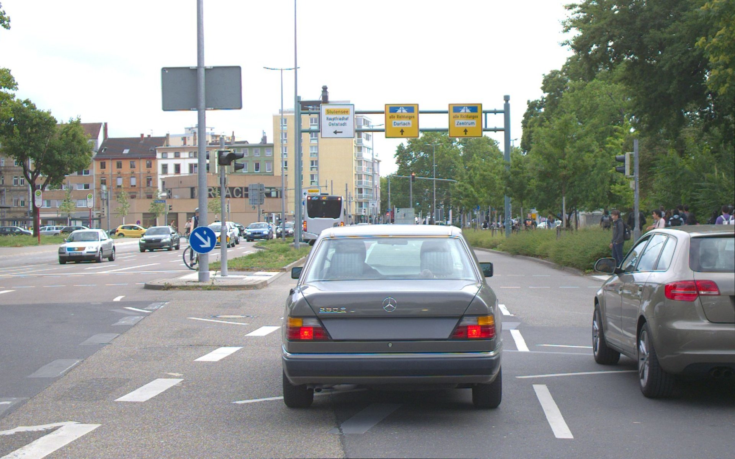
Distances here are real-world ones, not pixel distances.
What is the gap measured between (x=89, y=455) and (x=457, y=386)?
96.3 inches

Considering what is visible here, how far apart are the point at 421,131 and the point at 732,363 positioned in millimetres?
57314

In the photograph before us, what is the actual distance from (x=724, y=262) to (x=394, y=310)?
113 inches

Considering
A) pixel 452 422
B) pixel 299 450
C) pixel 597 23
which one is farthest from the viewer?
pixel 597 23

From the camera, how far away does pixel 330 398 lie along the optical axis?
10917 mm

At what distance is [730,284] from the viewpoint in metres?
9.88

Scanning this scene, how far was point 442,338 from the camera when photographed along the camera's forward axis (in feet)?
29.2

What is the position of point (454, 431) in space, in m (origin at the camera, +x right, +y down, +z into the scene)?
(0.63, 1.45, 9.26)

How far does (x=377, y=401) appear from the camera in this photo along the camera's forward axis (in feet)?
35.2

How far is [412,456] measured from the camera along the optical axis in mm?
8357

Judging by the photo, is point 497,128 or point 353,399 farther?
point 497,128

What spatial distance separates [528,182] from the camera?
59.5 m

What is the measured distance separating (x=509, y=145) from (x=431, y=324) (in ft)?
216

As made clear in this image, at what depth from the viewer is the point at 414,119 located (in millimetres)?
66741

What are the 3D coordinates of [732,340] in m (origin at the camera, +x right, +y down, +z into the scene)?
(2.73, 0.85, 9.74)

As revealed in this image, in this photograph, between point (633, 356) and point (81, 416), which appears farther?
point (633, 356)

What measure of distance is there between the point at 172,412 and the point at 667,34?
44956mm

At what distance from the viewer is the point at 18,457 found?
26.8 ft

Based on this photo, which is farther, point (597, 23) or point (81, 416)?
point (597, 23)

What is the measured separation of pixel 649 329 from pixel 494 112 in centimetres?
5656

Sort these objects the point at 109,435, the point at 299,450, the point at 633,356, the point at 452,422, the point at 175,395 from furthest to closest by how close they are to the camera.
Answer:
the point at 633,356 > the point at 175,395 > the point at 452,422 > the point at 109,435 > the point at 299,450

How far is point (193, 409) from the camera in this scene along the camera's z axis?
10335 millimetres

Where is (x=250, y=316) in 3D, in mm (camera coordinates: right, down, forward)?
(-1703, 1351, 19455)
